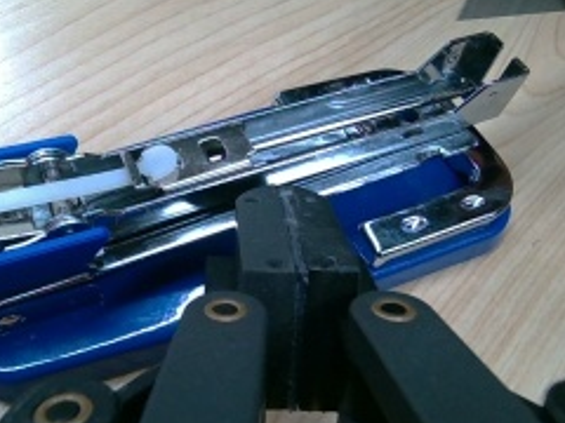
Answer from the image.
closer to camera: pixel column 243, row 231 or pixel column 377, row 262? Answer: pixel column 243, row 231
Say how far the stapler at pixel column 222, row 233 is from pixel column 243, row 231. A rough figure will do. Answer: 3 cm
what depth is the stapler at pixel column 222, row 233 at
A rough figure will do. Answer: 10 cm
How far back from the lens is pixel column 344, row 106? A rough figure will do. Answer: 12 cm
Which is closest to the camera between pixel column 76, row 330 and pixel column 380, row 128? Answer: pixel column 76, row 330
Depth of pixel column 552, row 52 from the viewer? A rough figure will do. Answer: 20 cm
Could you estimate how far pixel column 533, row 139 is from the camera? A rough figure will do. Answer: 17 cm
